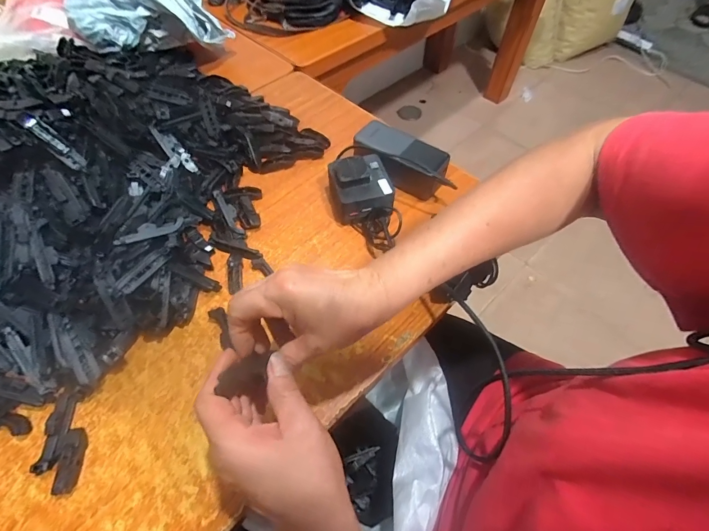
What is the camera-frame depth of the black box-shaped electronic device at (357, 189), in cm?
47.8
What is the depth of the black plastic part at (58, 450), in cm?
33.5
